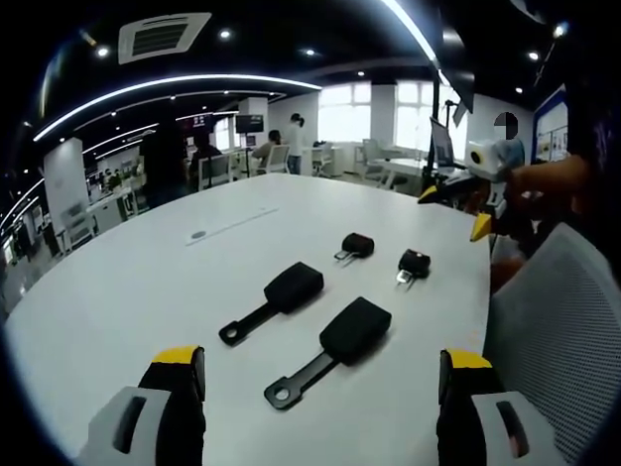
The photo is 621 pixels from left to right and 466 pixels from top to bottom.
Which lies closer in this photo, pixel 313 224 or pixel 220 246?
pixel 220 246

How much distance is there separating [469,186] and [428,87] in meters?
4.335

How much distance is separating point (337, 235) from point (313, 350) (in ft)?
0.905

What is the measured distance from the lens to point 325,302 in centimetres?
27.2

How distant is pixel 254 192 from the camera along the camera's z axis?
31.17 inches

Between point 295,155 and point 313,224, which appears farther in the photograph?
point 295,155

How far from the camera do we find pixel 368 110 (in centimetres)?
396.4

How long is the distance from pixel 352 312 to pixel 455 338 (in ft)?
0.477

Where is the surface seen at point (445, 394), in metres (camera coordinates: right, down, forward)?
(0.056, 0.066, 0.054)

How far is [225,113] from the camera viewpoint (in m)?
5.294

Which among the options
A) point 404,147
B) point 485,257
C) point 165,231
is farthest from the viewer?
point 404,147

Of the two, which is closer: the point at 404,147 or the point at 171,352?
the point at 171,352

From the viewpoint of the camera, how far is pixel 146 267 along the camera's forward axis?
354mm

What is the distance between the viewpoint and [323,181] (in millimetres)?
908

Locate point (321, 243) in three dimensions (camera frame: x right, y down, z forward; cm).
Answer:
(2.3, 2.1, 41.7)

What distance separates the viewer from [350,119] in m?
4.331

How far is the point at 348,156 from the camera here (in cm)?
455.8

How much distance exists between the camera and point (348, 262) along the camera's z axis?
35.7 cm

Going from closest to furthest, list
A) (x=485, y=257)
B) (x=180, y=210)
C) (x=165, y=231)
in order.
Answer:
(x=485, y=257) < (x=165, y=231) < (x=180, y=210)

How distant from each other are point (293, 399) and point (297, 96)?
249.14 inches

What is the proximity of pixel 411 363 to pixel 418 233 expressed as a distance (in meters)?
0.341

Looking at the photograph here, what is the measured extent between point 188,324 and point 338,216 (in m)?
0.427

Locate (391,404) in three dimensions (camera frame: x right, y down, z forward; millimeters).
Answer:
(76, 162, 139)
